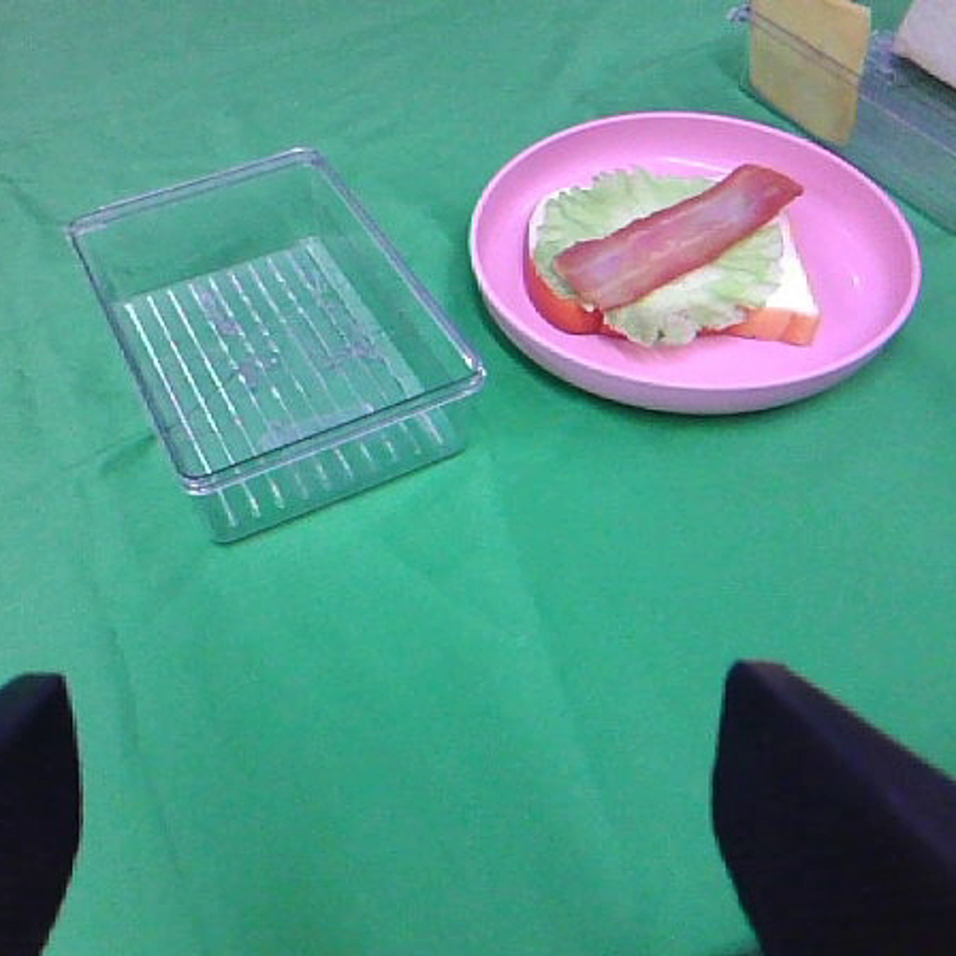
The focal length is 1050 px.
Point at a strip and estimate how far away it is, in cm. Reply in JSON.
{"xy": [668, 244], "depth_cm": 50.6}
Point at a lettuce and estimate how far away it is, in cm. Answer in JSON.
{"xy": [711, 297], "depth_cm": 49.3}
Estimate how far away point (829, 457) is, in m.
0.460
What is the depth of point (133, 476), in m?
0.469
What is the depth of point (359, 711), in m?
0.391
